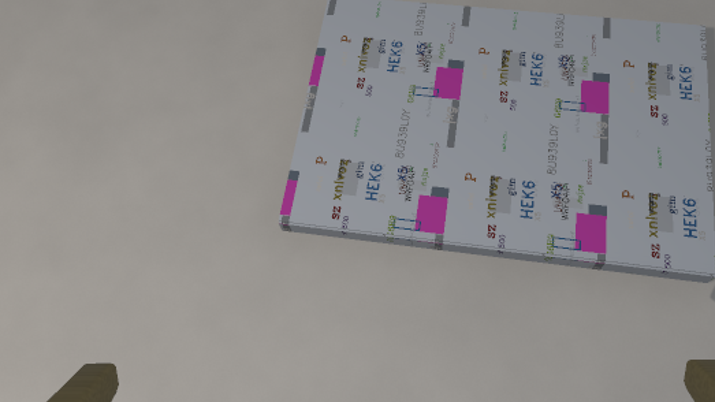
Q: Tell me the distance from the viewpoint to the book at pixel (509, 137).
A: Somewhere near 33.5 cm.
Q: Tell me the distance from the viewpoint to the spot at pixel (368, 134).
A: Somewhere near 34.2 cm.
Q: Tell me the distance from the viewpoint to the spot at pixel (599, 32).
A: Somewhere near 35.6 cm.
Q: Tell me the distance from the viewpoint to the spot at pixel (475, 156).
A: Somewhere near 33.2 cm.
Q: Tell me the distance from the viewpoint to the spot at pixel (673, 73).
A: Somewhere near 34.2 cm.
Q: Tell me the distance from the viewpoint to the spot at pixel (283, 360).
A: Somewhere near 31.0 cm.
